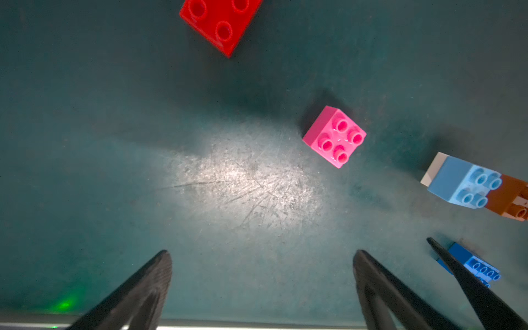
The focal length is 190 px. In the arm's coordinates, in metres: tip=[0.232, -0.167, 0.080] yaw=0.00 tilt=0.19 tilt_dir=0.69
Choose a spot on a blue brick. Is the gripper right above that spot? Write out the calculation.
Blue brick: at (462, 183)
Spot straight below the gripper: (250, 194)
Offset right in the picture ≈ 0.171 m
Offset up in the picture ≈ 0.012 m
Picture right, in the arm's axes = (cos(yaw), sin(yaw)) = (cos(0.00), sin(0.00)) = (1.000, 0.000)
Picture up, in the arm's axes = (-sin(yaw), cos(yaw)) = (0.000, 1.000)
Move = offset right × picture right + offset up × picture up = 0.171 × (1.000, 0.000) + 0.012 × (0.000, 1.000) = (0.171, 0.012) m
Goal = tip + move = (0.232, -0.167) + (0.171, 0.012) = (0.403, -0.155) m
Distance to move = √(0.171² + 0.012²) = 0.171 m
Lined up (within 0.02 m)? 0.171 ≥ 0.02, so no
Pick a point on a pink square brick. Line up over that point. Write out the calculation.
Pink square brick: at (334, 135)
Spot straight below the gripper: (250, 194)
Offset right in the picture ≈ 0.060 m
Offset up in the picture ≈ 0.051 m
Picture right, in the arm's axes = (cos(yaw), sin(yaw)) = (cos(0.00), sin(0.00)) = (1.000, 0.000)
Picture up, in the arm's axes = (-sin(yaw), cos(yaw)) = (0.000, 1.000)
Move = offset right × picture right + offset up × picture up = 0.060 × (1.000, 0.000) + 0.051 × (0.000, 1.000) = (0.060, 0.051) m
Goal = tip + move = (0.232, -0.167) + (0.060, 0.051) = (0.292, -0.116) m
Distance to move = √(0.060² + 0.051²) = 0.079 m
Lined up before the move (within 0.02 m)? 0.079 ≥ 0.02, so no
